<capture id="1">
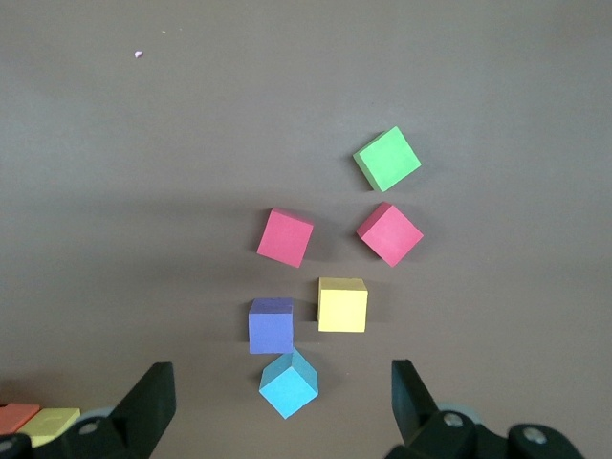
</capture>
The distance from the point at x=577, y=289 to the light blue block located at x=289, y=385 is 45cm.
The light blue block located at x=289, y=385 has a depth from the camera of 51cm.
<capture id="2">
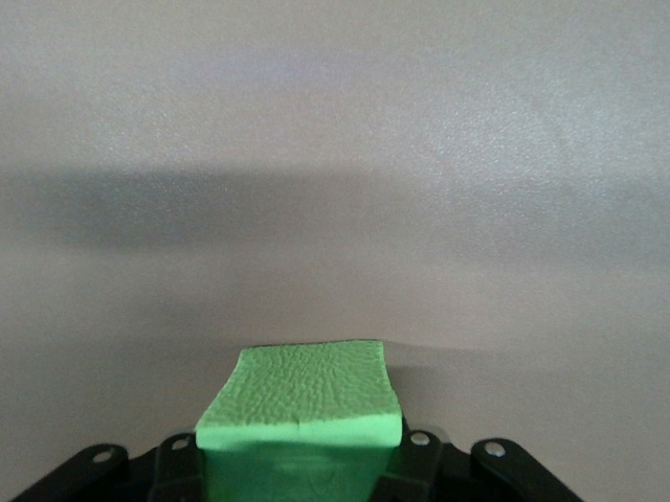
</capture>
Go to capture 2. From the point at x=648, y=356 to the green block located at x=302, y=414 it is 14cm.
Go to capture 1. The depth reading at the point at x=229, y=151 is 52cm.
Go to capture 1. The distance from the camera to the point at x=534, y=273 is 55cm.
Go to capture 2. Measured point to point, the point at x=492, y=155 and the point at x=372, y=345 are 8cm apart.
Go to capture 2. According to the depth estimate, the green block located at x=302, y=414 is 11cm from the camera.
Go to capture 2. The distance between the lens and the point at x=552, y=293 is 15cm.
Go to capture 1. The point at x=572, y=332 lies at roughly 57cm from the camera.
